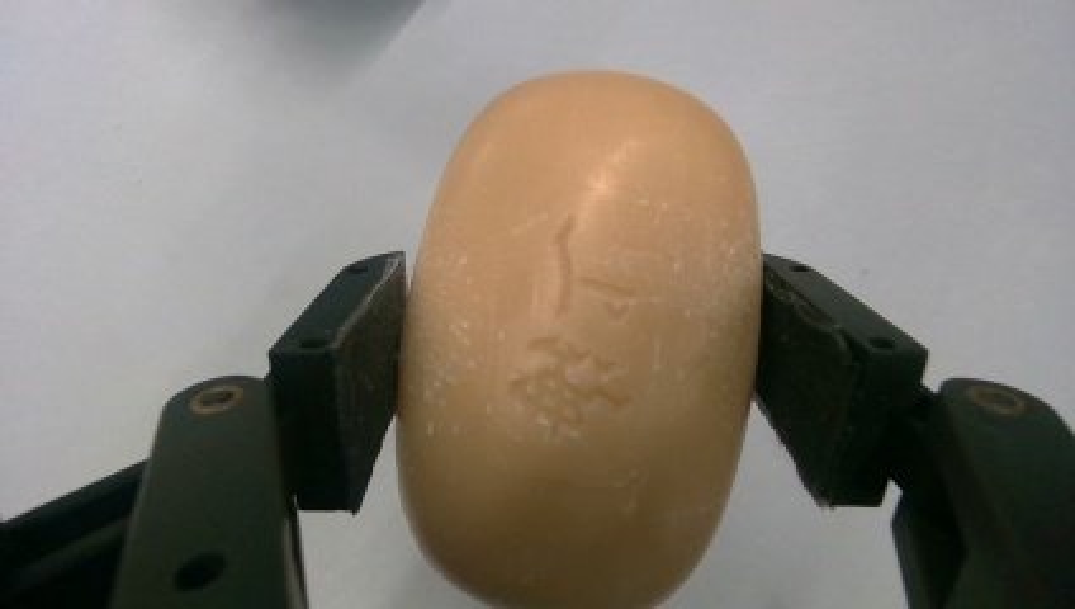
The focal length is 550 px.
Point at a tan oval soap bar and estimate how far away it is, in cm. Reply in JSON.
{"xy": [584, 305], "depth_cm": 7.6}
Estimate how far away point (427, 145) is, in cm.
19.0
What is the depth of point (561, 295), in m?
0.077
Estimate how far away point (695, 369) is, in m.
0.080
